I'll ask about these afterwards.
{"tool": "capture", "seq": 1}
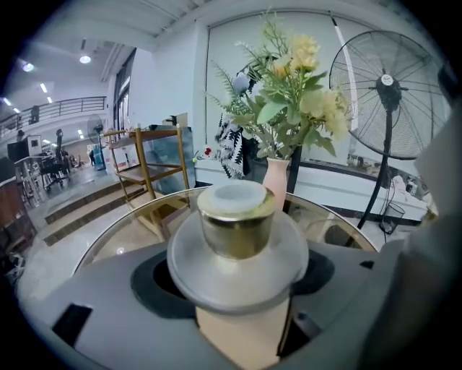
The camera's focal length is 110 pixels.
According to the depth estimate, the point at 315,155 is 934mm from the camera.
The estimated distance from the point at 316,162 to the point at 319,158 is 108mm.
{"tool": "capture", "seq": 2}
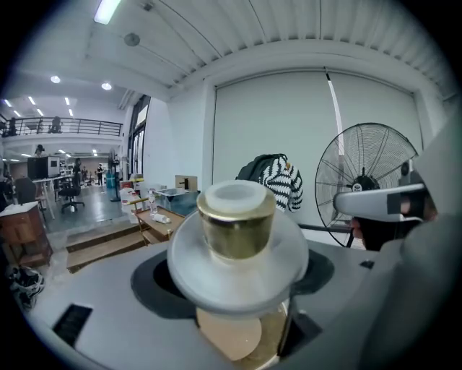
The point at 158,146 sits 2027mm from the camera.
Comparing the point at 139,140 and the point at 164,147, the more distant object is the point at 139,140.
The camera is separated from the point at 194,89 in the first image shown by 1013mm.
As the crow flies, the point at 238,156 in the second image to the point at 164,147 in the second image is 1563mm.
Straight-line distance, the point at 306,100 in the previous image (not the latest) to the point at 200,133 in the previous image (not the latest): 1390mm.
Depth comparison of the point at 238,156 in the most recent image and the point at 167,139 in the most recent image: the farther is the point at 167,139 in the most recent image.
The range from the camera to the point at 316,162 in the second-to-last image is 1025mm.
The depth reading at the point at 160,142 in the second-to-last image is 846mm.
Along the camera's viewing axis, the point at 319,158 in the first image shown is 925mm out.
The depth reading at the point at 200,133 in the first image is 1277mm.
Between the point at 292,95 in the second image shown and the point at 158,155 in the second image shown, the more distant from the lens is the point at 158,155 in the second image shown.
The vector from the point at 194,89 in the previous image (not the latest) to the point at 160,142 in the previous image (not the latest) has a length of 789mm.
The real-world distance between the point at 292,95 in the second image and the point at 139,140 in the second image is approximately 4690mm.
